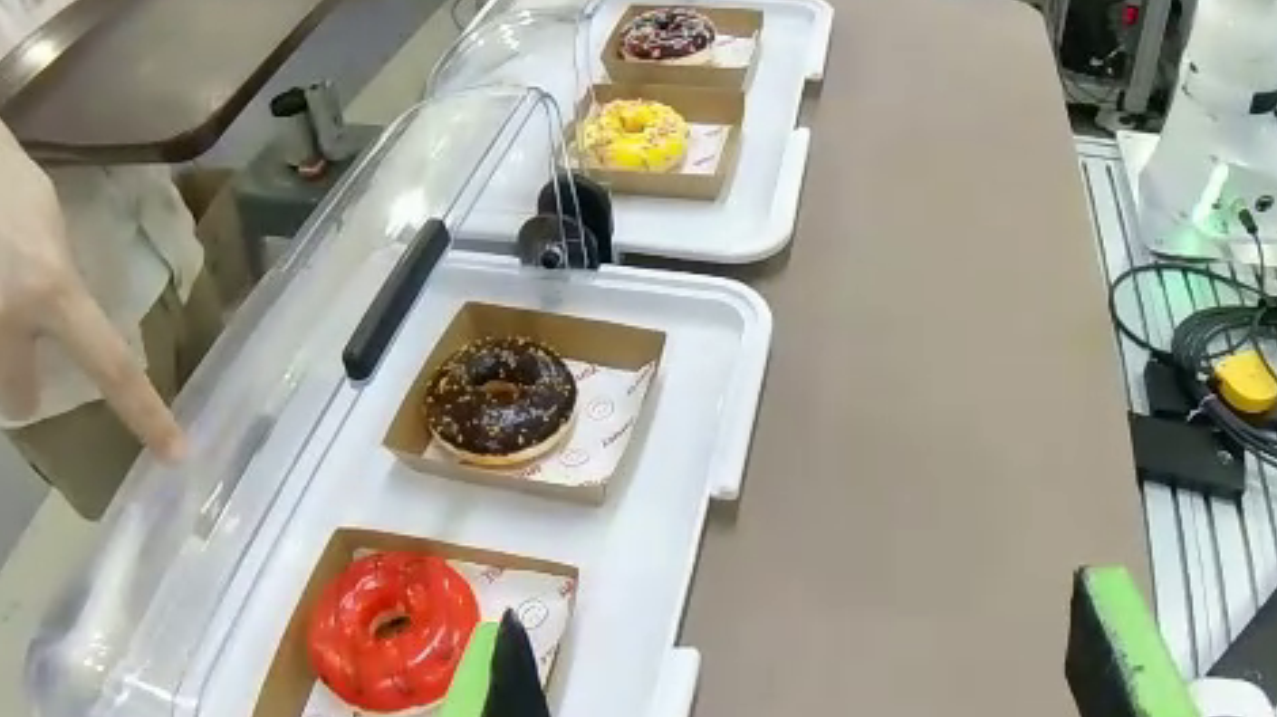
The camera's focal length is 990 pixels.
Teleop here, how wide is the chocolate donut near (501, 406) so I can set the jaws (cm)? 9.1 cm
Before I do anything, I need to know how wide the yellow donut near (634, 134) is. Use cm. 8.6 cm
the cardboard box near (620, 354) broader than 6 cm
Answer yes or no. yes
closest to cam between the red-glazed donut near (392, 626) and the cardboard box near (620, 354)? the red-glazed donut
